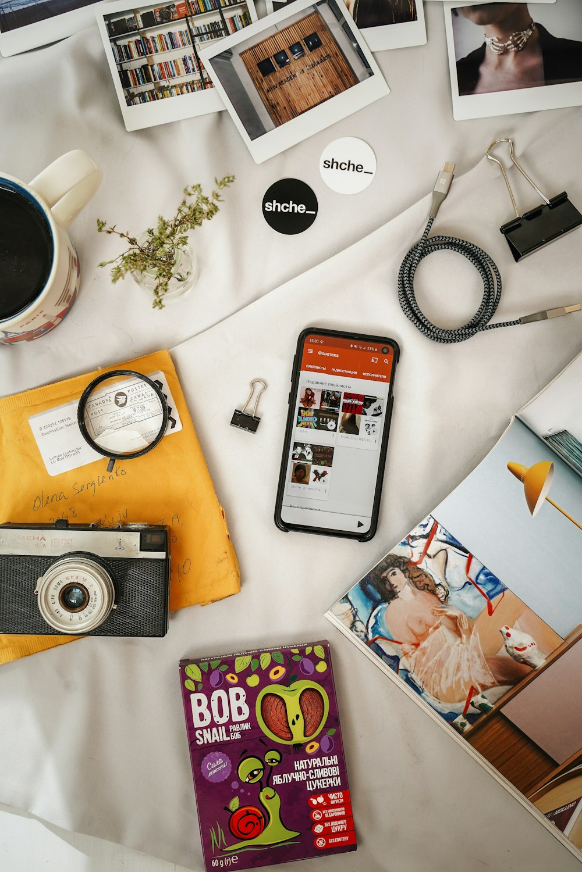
- physically larger of the green plant sprig near <165, 240>, the black phone case: the black phone case
- length of the smartphone: 14.9 centimetres
- gripper opening for the braided usb cable near <476, 261>: 8.2 centimetres
- the black phone case near <292, 421>–the green plant sprig near <165, 240> distance: 15.7 centimetres
- d(the braided usb cable near <476, 261>, the smartphone near <336, 433>): 16.4 centimetres
